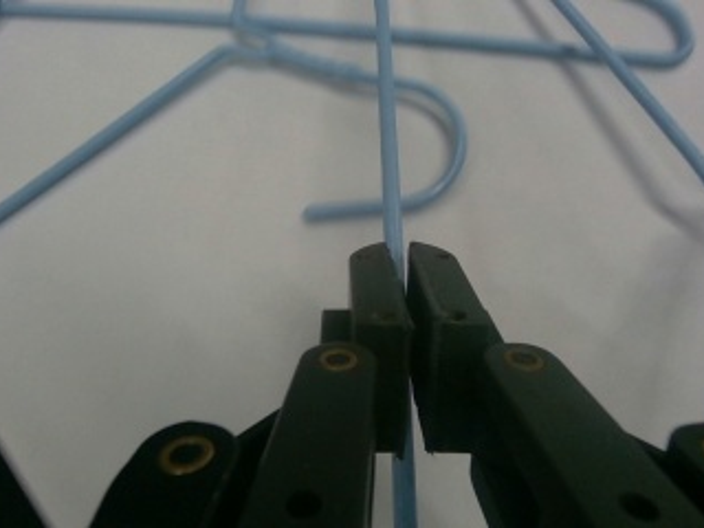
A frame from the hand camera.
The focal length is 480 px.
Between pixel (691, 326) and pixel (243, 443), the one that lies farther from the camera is pixel (691, 326).
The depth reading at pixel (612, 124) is 0.167 m.
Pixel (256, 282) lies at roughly 0.155 m from the camera.
